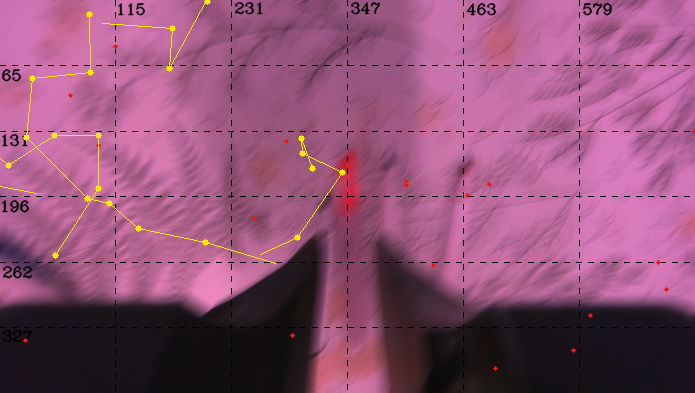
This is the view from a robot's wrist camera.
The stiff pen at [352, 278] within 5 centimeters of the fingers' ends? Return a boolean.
True
